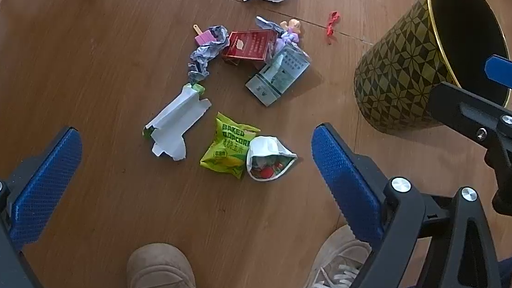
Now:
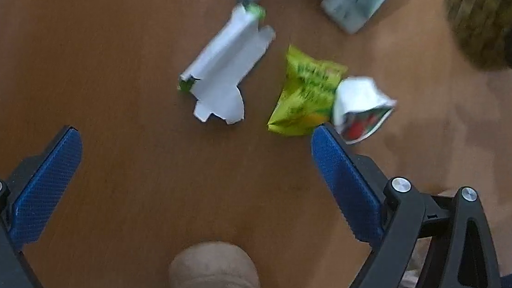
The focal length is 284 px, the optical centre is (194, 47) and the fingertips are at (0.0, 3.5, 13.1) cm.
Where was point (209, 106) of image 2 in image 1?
[163, 147]
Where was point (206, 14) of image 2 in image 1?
[166, 88]
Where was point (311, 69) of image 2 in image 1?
[232, 128]
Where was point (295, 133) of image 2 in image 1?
[221, 170]
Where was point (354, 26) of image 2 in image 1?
[269, 101]
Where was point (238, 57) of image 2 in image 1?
[184, 117]
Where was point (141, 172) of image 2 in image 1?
[111, 190]
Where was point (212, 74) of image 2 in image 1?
[166, 126]
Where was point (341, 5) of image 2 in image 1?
[260, 86]
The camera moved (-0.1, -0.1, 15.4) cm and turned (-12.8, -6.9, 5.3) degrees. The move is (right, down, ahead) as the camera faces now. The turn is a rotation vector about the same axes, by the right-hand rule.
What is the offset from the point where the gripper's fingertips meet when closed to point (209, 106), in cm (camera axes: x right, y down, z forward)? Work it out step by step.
In image 1: (163, 147)
Lens distortion: too large to triangulate
Estimated depth: about 28.3 cm
Right of the camera: about 1.6 cm
Down from the camera: about 6.0 cm
Offset = (right, down, depth) - fingertips = (1.6, 6.0, 28.3) - (0.0, 3.5, 13.1) = (1.6, 2.5, 15.2) cm
If I closed now, would that point be between the fingertips? no
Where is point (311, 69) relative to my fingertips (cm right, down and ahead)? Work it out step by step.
In image 1: (232, 128)
Lens distortion: too large to triangulate
Estimated depth: about 26.7 cm
Right of the camera: about 11.8 cm
Down from the camera: about 2.2 cm
Offset = (right, down, depth) - fingertips = (11.8, 2.2, 26.7) - (0.0, 3.5, 13.1) = (11.8, -1.3, 13.6) cm
If I closed now, would that point be between the fingertips? no
